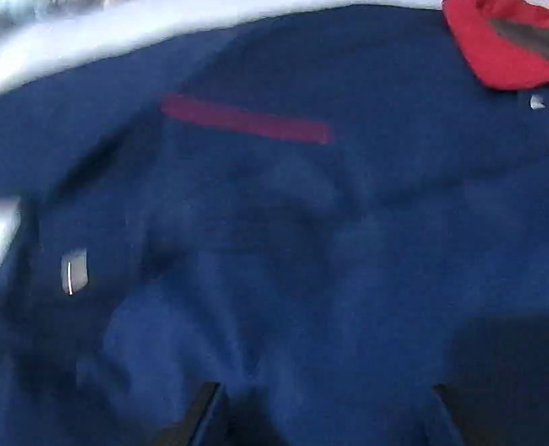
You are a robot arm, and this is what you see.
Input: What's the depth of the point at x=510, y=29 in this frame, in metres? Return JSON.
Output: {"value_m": 0.25}
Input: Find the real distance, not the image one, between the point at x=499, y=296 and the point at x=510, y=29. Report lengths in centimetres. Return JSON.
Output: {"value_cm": 23}
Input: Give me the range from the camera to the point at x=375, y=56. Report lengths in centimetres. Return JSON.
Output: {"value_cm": 25}
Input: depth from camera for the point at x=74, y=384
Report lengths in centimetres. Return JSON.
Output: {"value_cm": 15}
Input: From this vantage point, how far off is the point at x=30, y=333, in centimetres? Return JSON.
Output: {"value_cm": 17}
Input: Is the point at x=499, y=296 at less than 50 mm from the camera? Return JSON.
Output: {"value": false}
